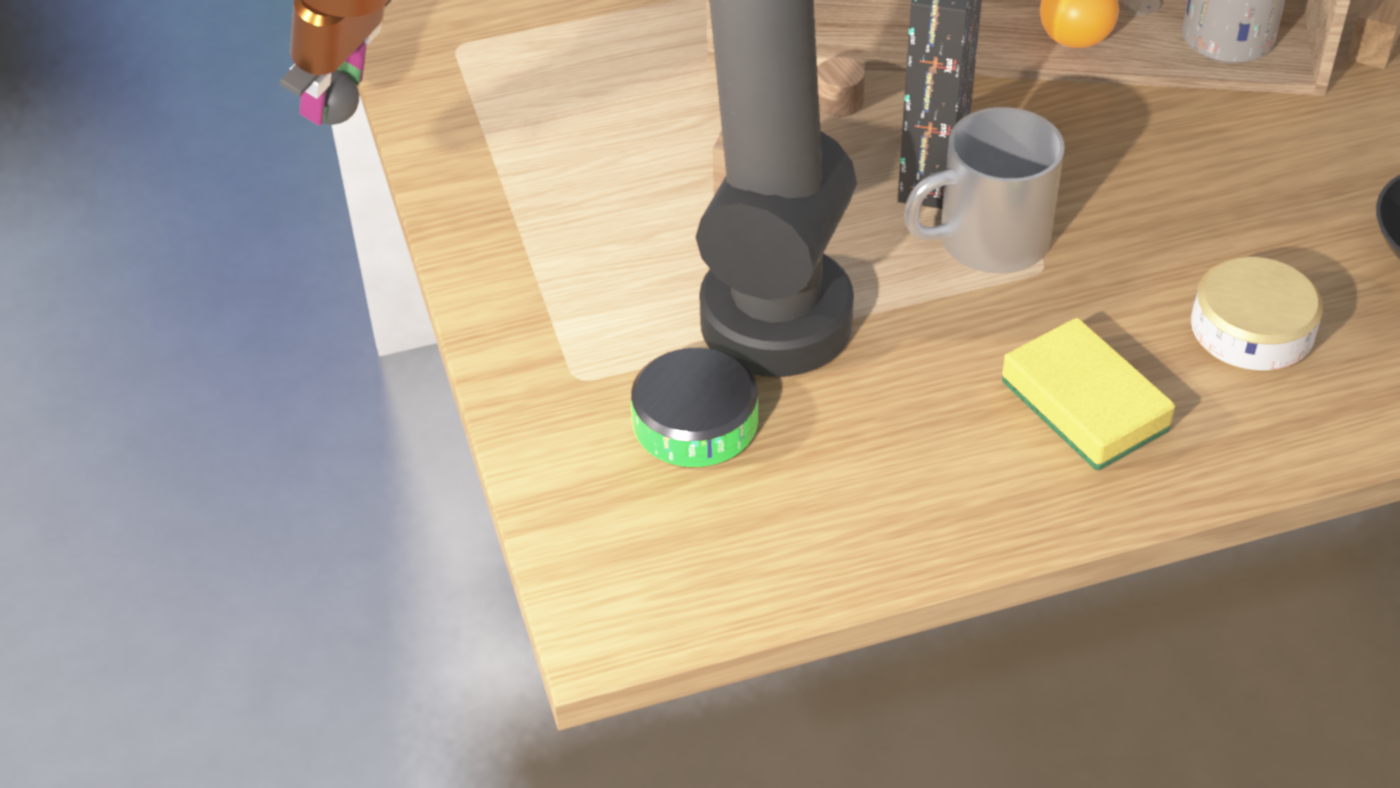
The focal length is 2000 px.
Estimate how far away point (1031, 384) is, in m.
1.34
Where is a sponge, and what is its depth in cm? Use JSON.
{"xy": [1087, 394], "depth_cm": 133.2}
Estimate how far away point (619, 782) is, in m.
1.90
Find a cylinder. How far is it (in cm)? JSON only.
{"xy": [841, 86], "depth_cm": 155.3}
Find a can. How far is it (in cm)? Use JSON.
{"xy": [694, 407], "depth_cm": 132.1}
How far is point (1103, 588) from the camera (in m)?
2.04
